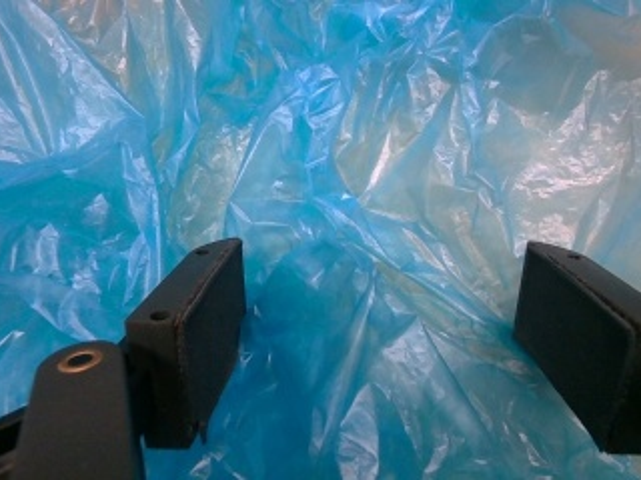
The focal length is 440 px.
The bag at pixel 341,151 vs the surface at 561,449, which is nearer the lens? The surface at 561,449.
Which would the camera see as farther away: the surface at 639,237 or the surface at 331,59? The surface at 331,59.
Estimate depth: the surface at 455,21. 15.6 centimeters.
